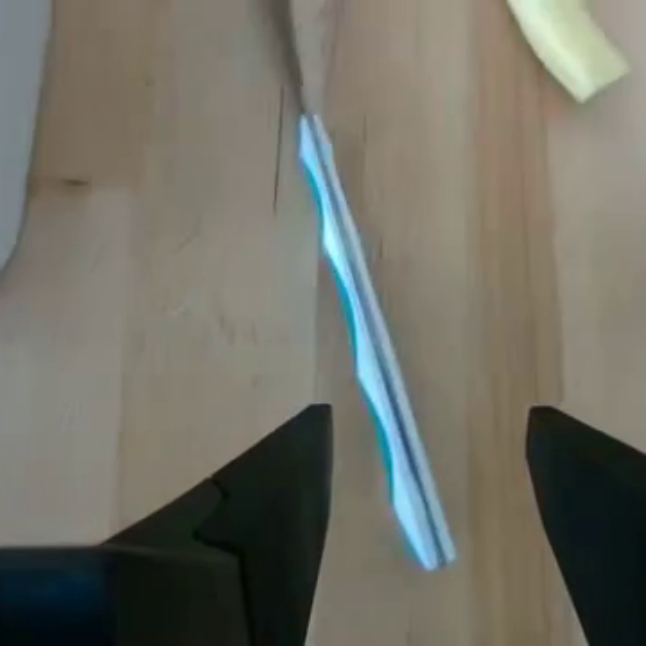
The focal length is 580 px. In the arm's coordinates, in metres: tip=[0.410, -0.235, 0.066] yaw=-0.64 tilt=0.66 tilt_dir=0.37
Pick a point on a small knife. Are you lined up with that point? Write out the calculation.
Small knife: pixel (361, 341)
Where the gripper would land, going straight down: (354, 433)
Gap right in the picture ≈ 0.000 m
Gap up in the picture ≈ 0.024 m
Picture right, in the arm's axes = (cos(yaw), sin(yaw)) = (cos(-0.64), sin(-0.64)) = (0.802, -0.597)
Picture up, in the arm's axes = (-sin(yaw), cos(yaw)) = (0.597, 0.802)
Move = gap right × picture right + gap up × picture up = 0.000 × (0.802, -0.597) + 0.024 × (0.597, 0.802) = (0.014, 0.019) m
Goal = tip + move = (0.410, -0.235) + (0.014, 0.019) = (0.424, -0.216) m
Distance to move = √(0.014² + 0.019²) = 0.024 m
Lined up (within 0.02 m)? 0.024 ≥ 0.02, so no
